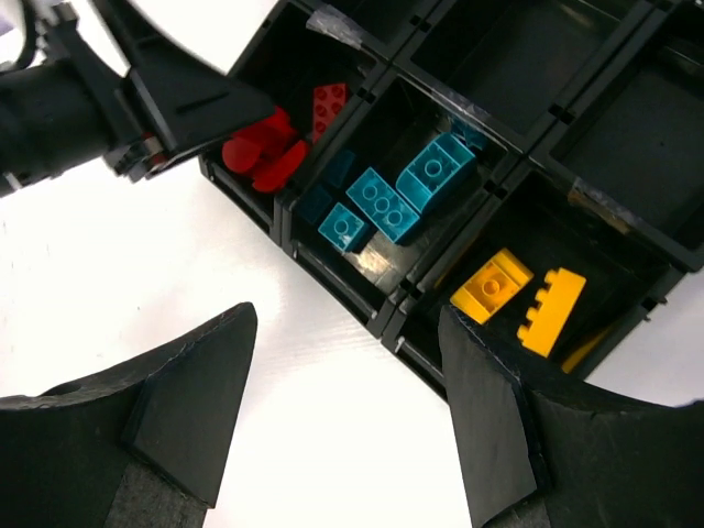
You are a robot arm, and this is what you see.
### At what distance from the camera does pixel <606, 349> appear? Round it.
0.26 m

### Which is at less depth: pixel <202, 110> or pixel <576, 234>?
Pixel <202, 110>

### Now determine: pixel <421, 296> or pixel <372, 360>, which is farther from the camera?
Pixel <372, 360>

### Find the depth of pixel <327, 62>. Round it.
0.42 m

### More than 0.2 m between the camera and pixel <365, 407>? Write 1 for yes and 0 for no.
1

